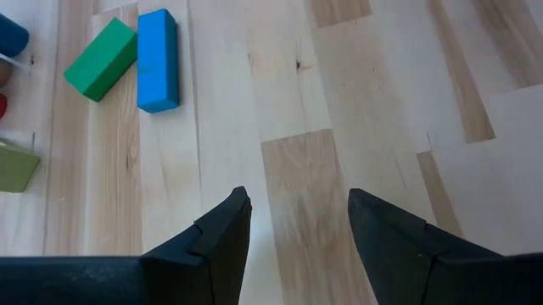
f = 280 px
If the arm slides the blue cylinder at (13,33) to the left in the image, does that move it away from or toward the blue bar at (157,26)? away from
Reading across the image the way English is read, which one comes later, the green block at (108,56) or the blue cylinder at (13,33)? the green block
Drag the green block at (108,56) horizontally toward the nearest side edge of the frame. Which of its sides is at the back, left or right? right
